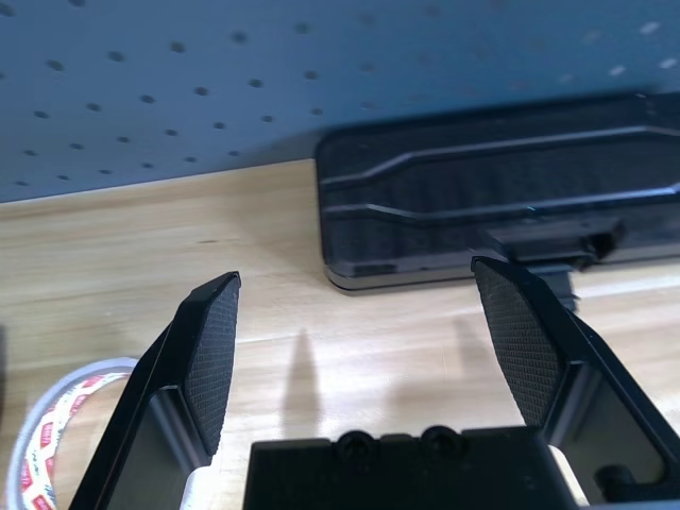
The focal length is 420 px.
What's the camera's distance to pixel column 600, row 226?
A: 7.9 inches B: 2.7 inches C: 4.6 inches D: 1.6 inches
=> A
What's the camera's distance to pixel column 214, row 320?
A: 6.5 inches B: 4.3 inches
=> B
What's the camera's distance to pixel column 549, row 380?
A: 0.9 inches B: 1.8 inches C: 3.4 inches
=> C
What's the camera's distance to pixel column 111, row 492?
A: 2.6 inches B: 1.4 inches C: 0.7 inches
=> A
What's the camera's distance to pixel column 568, row 129?
A: 4.7 inches B: 8.5 inches
=> B
